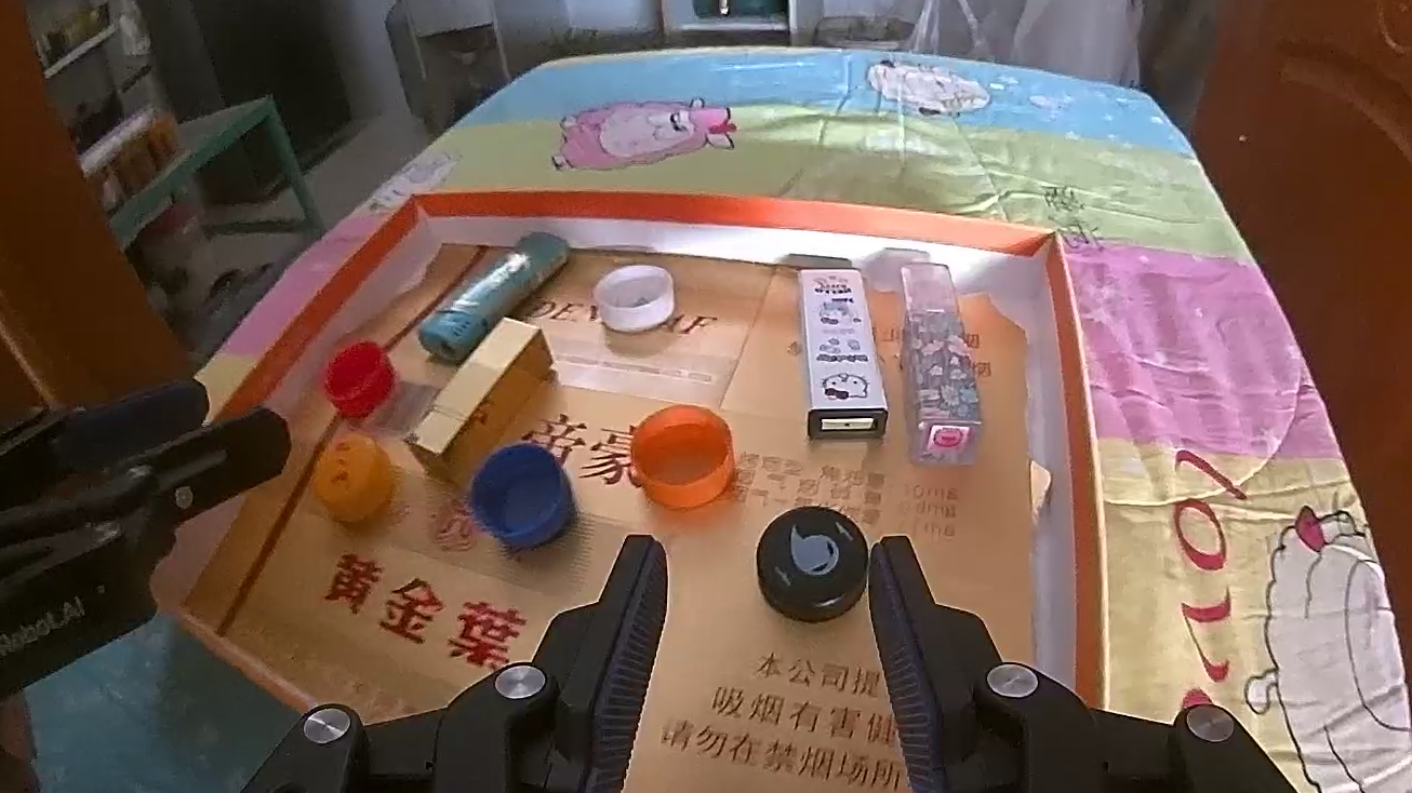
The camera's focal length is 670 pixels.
Looking at the white cap at x=636, y=294 and the shallow cardboard tray, the camera sits closer to the shallow cardboard tray.
Looking at the orange cap at x=683, y=453 and the cartoon cloth, the camera sits closer to the orange cap.
Looking at the black cap at x=811, y=564 and the white power bank, the camera sits closer to the black cap.
Seen from the camera, the yellow cap at x=354, y=474 lies at a depth of 190 mm.
The segment joining the white cap at x=636, y=294 and the cartoon cloth at x=1195, y=331 has a length of 234 mm.
